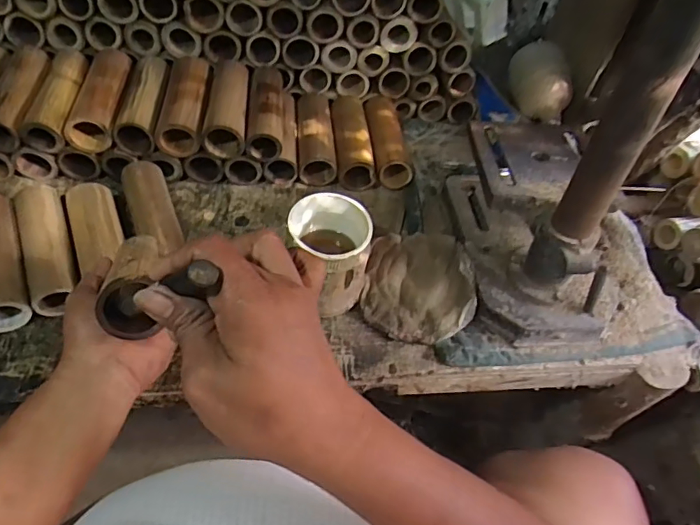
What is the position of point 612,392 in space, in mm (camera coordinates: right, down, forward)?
(336, 166, 647)

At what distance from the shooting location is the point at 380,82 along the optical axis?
0.842 meters

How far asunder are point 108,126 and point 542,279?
58.9cm

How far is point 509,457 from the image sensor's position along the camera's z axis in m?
0.592

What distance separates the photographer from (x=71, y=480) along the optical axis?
1.122ft

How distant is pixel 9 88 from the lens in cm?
69.0

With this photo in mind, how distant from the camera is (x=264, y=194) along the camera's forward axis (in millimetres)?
754

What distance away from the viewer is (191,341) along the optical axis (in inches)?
9.74

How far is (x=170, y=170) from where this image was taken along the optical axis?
725 millimetres

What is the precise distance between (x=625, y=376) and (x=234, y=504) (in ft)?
1.649

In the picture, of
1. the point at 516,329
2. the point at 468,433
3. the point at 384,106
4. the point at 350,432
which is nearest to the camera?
the point at 350,432

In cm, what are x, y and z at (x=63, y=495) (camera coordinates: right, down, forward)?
(-19.1, 15.5, 33.7)

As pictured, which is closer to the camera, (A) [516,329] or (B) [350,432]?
(B) [350,432]

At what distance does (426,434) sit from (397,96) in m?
0.667

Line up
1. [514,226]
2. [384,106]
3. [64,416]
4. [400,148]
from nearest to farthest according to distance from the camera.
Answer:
1. [64,416]
2. [514,226]
3. [400,148]
4. [384,106]

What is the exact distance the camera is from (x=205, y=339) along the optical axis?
0.246 metres

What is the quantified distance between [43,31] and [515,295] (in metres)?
0.758

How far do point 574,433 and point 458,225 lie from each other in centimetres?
37.8

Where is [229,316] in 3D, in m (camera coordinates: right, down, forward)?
(-0.057, 0.025, 0.238)

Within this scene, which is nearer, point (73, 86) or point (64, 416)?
point (64, 416)

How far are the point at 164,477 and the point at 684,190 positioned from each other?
0.802 metres

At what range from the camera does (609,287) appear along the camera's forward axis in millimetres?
642

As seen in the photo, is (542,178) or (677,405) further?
(677,405)
